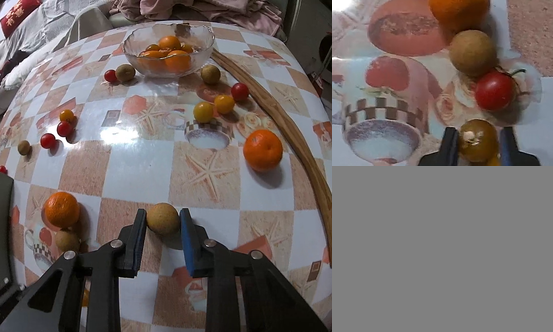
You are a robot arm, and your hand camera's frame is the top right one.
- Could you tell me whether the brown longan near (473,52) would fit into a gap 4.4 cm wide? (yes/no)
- Yes
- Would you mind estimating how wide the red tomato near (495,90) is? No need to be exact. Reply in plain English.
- I'd say 2 cm.
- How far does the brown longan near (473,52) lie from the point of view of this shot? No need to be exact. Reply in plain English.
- The brown longan near (473,52) sits about 13 cm away.
